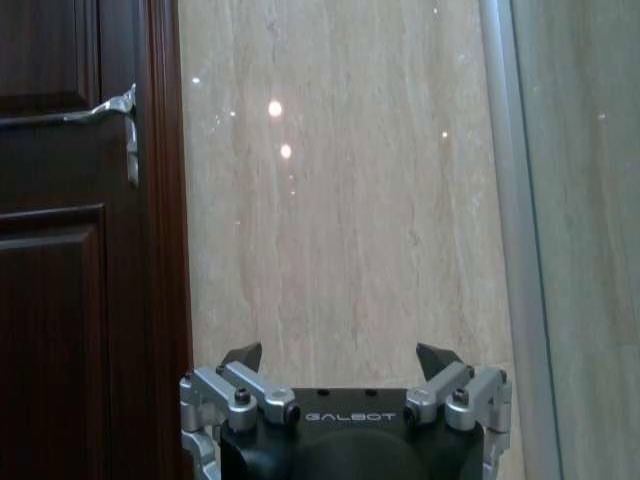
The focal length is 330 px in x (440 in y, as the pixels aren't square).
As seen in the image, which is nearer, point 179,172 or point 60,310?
point 179,172

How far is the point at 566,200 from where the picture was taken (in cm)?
51.5

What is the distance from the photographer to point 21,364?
58.8 centimetres

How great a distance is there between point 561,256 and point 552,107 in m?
0.180

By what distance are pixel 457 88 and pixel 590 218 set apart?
266mm

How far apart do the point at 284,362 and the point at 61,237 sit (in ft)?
1.528

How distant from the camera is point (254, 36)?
1.765ft

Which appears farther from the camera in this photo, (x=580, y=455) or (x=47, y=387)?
(x=47, y=387)

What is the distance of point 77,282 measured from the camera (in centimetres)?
59.8

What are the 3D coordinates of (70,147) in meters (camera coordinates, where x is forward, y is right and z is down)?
(0.612, -0.483, -0.138)

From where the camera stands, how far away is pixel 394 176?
531 millimetres

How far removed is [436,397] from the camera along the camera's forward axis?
0.137 m

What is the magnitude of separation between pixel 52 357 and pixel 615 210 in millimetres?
1001

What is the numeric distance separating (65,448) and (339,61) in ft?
2.328

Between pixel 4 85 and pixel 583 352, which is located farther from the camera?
pixel 4 85

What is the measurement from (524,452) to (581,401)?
115 millimetres

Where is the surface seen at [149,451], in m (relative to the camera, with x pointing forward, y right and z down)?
(0.580, -0.315, 0.281)

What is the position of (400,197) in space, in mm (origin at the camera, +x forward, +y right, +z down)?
(529, 125, -58)

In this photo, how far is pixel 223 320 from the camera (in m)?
0.506

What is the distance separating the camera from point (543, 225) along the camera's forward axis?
494 mm

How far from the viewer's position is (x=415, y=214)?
0.528m
